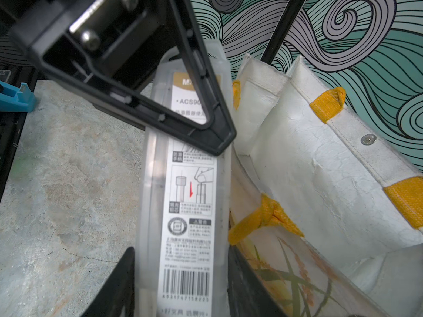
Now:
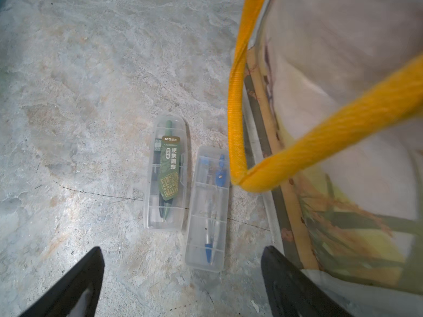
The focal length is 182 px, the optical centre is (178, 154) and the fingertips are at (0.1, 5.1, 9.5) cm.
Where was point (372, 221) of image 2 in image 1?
[276, 274]
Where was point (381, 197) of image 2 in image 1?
[274, 260]
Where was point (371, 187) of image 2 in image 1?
[269, 254]
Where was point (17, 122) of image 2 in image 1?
[38, 198]
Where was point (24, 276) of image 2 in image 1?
out of view
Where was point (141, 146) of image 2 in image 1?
[134, 219]
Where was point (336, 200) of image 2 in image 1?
[260, 262]
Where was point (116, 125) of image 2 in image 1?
[116, 202]
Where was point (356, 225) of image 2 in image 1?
[271, 278]
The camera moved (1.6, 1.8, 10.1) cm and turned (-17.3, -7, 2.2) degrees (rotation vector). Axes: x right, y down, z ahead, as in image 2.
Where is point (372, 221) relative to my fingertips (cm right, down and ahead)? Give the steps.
Same point in image 1: (276, 274)
Lens distortion: small
With the camera's turn undone = (276, 274) rotated by (17.3, 7, -2.2) degrees = (294, 208)
Parallax in x = 294 - 372 = -78 px
Pixels from centre = 294 - 178 = 116 px
Depth = (focal length * move right - pixels from centre * move ahead) / parallax = (182 * 1.6 - 116 * 10.1) / (-78) = (291.2 - 1171.6) / (-78) = -880.4 / (-78) = 11.3 cm
Right of the camera ≈ 12.1 cm
Down from the camera ≈ 3.9 cm
Offset = (right, down, depth) - fingertips = (12.1, 3.9, 11.3) - (0.1, 5.1, 9.5) = (12.0, -1.2, 1.8) cm
If I closed now, would that point be between the fingertips? no
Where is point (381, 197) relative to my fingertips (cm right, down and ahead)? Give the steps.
Same point in image 1: (274, 260)
Lens distortion: small
With the camera's turn undone = (274, 260) rotated by (17.3, 7, -2.2) degrees = (294, 197)
Parallax in x = 294 - 381 = -87 px
Pixels from centre = 294 - 178 = 116 px
Depth = (focal length * move right - pixels from centre * move ahead) / parallax = (182 * 1.6 - 116 * 10.1) / (-87) = (291.2 - 1171.6) / (-87) = -880.4 / (-87) = 10.1 cm
Right of the camera = (x - centre x) * depth / focal length = (381 - 178) * 10.1 / 182 = 11.3 cm
Down from the camera = (y - centre y) * depth / focal length = (197 - 154) * 10.1 / 182 = 2.4 cm
Offset = (right, down, depth) - fingertips = (11.3, 2.4, 10.1) - (0.1, 5.1, 9.5) = (11.2, -2.7, 0.6) cm
If I closed now, would that point be between the fingertips? no
